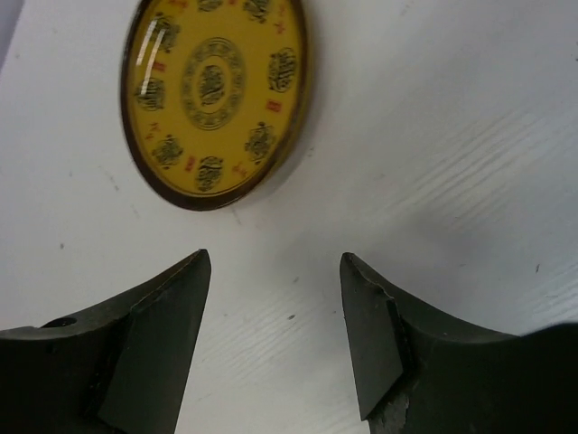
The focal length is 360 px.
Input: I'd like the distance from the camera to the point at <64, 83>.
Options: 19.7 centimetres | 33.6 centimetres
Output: 33.6 centimetres
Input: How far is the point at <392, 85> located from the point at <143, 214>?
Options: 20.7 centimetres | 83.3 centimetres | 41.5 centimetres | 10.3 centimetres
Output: 20.7 centimetres
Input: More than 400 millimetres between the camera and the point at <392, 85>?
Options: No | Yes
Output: No
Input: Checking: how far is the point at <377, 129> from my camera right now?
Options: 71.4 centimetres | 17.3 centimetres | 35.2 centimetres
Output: 17.3 centimetres
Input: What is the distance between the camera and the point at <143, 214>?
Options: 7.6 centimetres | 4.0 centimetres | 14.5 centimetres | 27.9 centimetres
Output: 27.9 centimetres
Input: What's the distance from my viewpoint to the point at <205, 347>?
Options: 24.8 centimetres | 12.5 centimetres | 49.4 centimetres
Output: 24.8 centimetres
